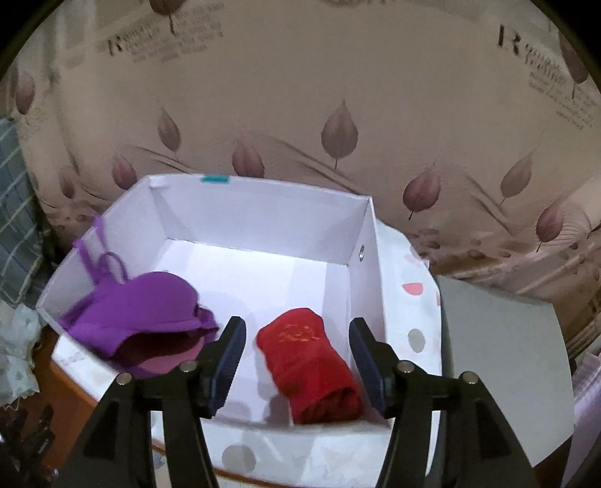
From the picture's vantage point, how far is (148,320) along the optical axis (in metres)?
0.143

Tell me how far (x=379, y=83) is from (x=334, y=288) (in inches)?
10.95

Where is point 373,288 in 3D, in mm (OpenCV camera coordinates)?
(65, 24, 184)

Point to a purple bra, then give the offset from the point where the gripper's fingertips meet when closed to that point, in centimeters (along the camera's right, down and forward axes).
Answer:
(143,319), offset (-11.5, 0.8, 1.1)

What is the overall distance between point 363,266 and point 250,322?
143 millimetres

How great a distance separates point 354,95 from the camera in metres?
0.239

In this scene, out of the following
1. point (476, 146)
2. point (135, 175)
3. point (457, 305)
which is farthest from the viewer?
point (135, 175)

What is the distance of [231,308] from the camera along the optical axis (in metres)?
0.268

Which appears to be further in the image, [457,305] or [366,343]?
[457,305]

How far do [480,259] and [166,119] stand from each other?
2.084 ft

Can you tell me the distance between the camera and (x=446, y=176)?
281 millimetres

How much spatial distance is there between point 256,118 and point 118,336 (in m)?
0.325

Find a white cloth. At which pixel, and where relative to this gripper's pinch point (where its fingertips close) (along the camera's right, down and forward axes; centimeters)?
(415, 300), offset (16.5, 2.1, 15.9)

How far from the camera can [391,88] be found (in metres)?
0.216

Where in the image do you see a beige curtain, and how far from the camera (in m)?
(301, 113), 0.278 m

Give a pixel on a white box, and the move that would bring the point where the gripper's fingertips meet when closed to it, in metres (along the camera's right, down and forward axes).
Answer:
(263, 222), offset (-0.043, -0.084, 0.159)

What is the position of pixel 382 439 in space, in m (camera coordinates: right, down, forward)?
(0.086, 0.179, 0.166)

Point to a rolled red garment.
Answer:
(312, 366)

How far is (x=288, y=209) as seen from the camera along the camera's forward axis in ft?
0.883

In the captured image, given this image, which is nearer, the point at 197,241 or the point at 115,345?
the point at 115,345

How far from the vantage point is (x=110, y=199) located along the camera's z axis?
411 mm

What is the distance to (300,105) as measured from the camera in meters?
0.268
